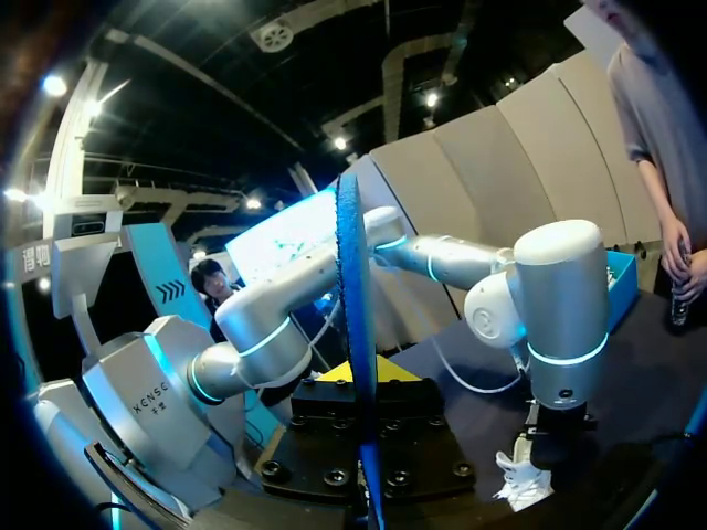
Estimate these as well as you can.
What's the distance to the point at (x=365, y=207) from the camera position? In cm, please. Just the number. 196.0
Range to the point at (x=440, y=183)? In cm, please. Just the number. 184.1
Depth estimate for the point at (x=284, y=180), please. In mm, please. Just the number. 5250
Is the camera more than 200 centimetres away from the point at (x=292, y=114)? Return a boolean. true
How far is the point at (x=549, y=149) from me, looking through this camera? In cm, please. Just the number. 144.2
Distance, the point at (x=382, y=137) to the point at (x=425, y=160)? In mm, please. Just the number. 3819
